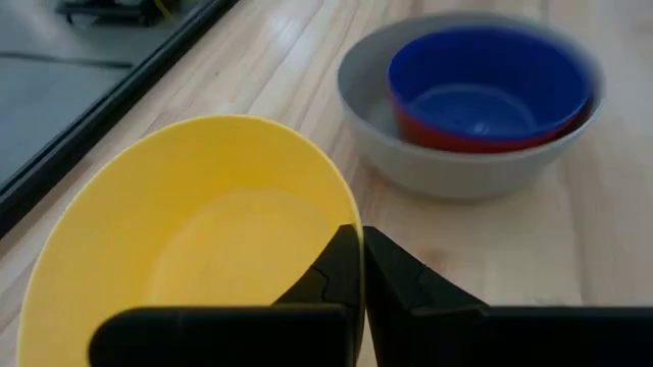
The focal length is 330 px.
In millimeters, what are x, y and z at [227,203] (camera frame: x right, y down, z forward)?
(-45, 7, 144)

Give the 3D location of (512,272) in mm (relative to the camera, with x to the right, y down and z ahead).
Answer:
(102, 48, 182)

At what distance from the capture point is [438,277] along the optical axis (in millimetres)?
70

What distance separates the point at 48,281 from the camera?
0.111m

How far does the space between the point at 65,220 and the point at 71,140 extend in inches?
8.60

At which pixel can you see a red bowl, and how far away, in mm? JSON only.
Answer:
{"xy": [462, 139], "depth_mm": 173}

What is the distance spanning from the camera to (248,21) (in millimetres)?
427

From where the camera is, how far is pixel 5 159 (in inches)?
63.98

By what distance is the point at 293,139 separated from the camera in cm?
12.1

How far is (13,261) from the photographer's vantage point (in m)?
0.211

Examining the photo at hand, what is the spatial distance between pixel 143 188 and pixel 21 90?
2684mm

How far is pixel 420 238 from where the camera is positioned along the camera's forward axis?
0.665ft

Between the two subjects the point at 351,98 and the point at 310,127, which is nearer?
the point at 351,98

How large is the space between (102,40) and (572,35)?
286.2cm

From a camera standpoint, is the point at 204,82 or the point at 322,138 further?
the point at 204,82

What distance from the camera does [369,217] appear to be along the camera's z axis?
0.217 meters

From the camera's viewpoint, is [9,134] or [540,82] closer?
[540,82]

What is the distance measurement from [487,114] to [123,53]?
2.553m
